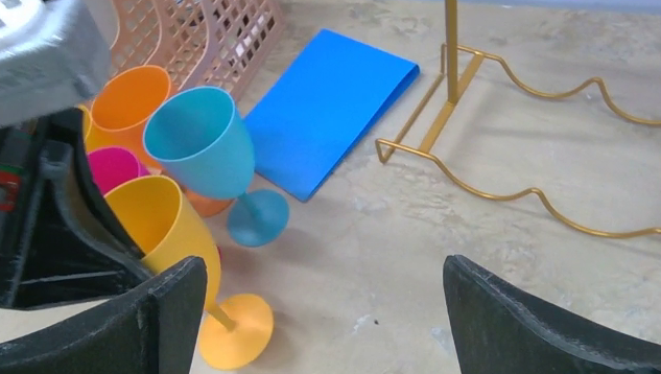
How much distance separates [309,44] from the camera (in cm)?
64.3

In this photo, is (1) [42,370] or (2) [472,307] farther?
(2) [472,307]

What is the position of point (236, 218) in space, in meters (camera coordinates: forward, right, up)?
(0.527, -0.109, -0.038)

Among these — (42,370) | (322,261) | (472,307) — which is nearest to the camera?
(42,370)

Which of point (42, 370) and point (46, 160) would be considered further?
point (46, 160)

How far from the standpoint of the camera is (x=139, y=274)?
25.7cm

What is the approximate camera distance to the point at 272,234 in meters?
0.505

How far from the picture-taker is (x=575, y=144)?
47.9 centimetres

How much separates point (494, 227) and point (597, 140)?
14.8 cm

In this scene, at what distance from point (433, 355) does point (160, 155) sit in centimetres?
30.1

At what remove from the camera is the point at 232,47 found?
618 mm

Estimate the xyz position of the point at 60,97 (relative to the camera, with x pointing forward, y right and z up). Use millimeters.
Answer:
(159, -94, 31)

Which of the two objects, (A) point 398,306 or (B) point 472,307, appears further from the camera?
(A) point 398,306

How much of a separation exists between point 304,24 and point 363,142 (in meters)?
0.258

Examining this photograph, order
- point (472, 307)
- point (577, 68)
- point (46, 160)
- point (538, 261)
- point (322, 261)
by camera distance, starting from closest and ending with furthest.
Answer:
1. point (472, 307)
2. point (46, 160)
3. point (538, 261)
4. point (322, 261)
5. point (577, 68)

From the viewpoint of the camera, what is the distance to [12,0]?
16.0 cm

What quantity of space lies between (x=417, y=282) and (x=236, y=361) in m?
0.184

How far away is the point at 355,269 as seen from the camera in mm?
459

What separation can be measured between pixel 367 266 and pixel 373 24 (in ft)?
1.222

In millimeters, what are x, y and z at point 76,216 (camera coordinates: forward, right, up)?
(209, -118, -14)

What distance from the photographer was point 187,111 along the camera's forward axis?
1.384 feet

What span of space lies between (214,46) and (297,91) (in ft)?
0.384

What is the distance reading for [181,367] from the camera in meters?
0.120
